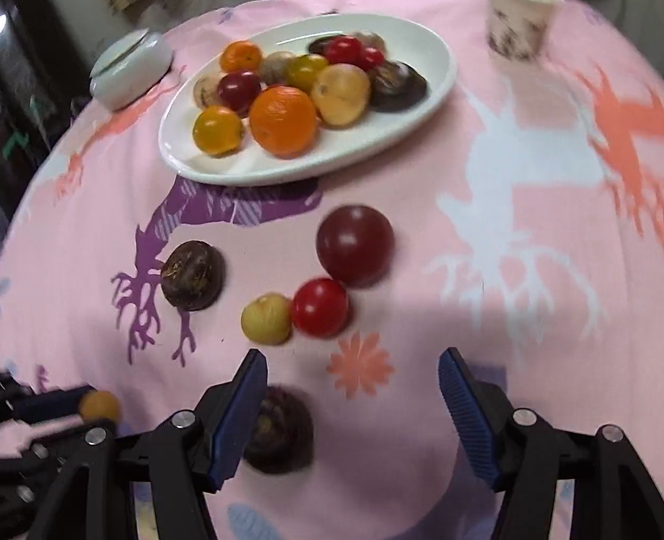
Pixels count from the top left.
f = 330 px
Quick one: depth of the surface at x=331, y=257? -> 5.9 in
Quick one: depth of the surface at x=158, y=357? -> 7.2 in
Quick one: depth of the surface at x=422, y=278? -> 6.6 in
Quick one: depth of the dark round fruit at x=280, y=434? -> 5.1 in
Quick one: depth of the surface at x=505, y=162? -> 7.2 in
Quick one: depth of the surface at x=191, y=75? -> 13.1 in
